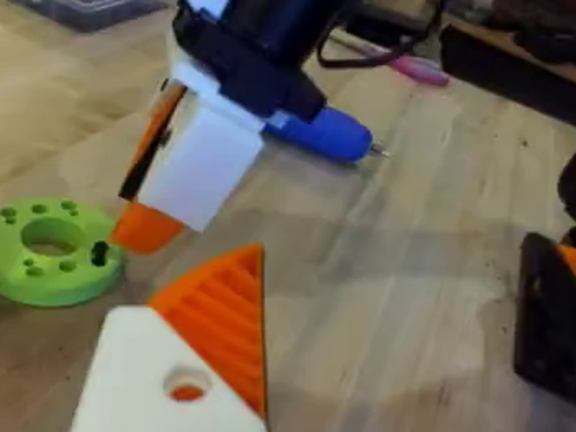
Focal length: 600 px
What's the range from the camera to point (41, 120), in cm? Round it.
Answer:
The depth is 51 cm.
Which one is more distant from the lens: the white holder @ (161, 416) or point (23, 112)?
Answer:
Point (23, 112), by depth.
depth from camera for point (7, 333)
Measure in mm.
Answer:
Roughly 326 mm.
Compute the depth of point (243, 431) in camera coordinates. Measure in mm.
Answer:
The depth is 98 mm.
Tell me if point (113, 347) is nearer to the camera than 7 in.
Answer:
yep
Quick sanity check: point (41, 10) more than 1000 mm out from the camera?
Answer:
nope
